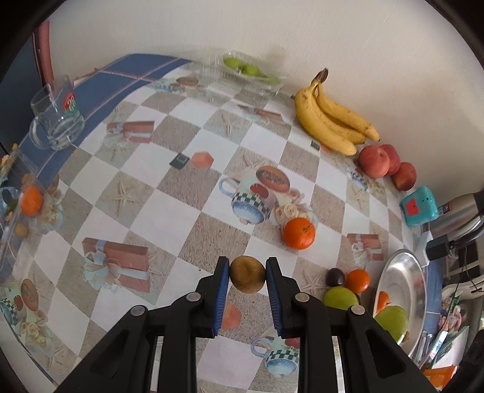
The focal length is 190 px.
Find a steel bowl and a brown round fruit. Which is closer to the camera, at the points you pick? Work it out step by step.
Steel bowl: at (395, 277), depth ≈ 25.9 cm
Brown round fruit: at (247, 272), depth ≈ 11.6 cm
Depths: 11.6 < 25.9
Closer to the camera: brown round fruit
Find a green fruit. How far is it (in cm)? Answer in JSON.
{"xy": [340, 298], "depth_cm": 18.3}
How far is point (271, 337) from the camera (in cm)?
17.8
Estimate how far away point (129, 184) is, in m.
0.20
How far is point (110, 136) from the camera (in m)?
0.22
